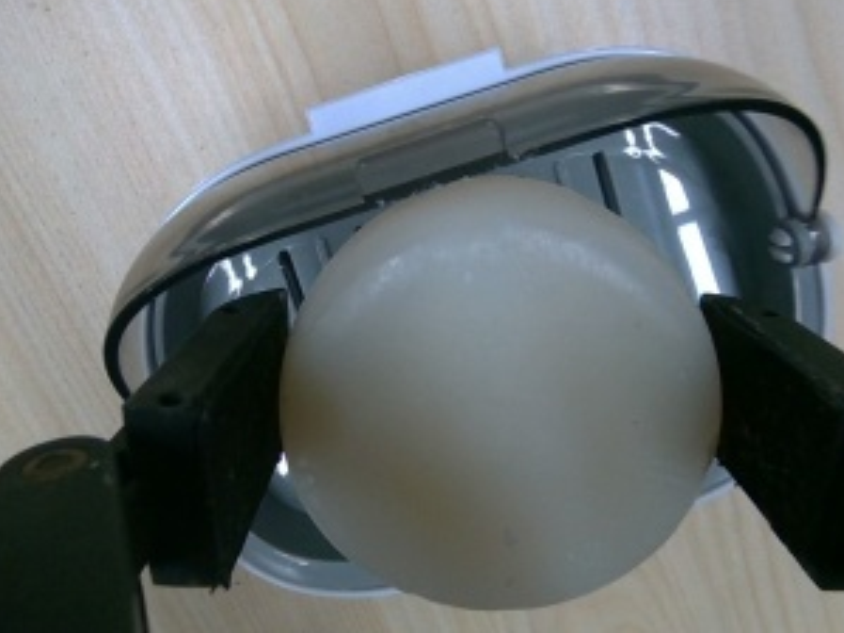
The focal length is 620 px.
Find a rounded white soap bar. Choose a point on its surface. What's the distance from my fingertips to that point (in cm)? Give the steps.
Where the fingertips would meet: pixel (487, 329), depth ≈ 11.2 cm
Rounded white soap bar: pixel (501, 371), depth ≈ 7.6 cm
Ahead = object depth − fingertip depth = 7.6 − 11.2 = -3.6 cm
Right of the fingertips ≈ -0.1 cm
Down from the fingertips ≈ 0.3 cm
Straight-line distance = √(ahead² + right² + down²) = √((-3.6)² + (-0.1)² + 0.3²) = 3.6 cm
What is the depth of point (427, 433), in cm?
7.8
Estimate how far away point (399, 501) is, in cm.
8.1
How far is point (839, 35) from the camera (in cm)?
14.8
